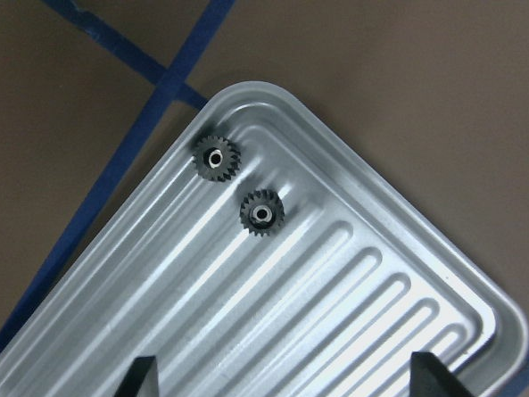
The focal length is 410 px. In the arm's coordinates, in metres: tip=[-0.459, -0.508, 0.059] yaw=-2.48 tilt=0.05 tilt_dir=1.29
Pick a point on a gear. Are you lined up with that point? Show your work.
Gear: pixel (261, 213)
Where the gripper would land: (278, 307)
Gap right in the image ≈ -0.008 m
Gap up in the image ≈ 0.052 m
Image right, in the arm's axes = (cos(yaw), sin(yaw)) = (cos(-2.48), sin(-2.48)) = (-0.789, -0.614)
Image up, in the arm's axes = (-sin(yaw), cos(yaw)) = (0.614, -0.789)
Move = gap right × image right + gap up × image up = -0.008 × (-0.789, -0.614) + 0.052 × (0.614, -0.789) = (0.038, -0.036) m
Target = tip + move = (-0.459, -0.508) + (0.038, -0.036) = (-0.421, -0.544) m
Length of the move = √(0.038² + (-0.036)²) = 0.052 m
Lined up (within 0.02 m)? 0.052 ≥ 0.02, so no
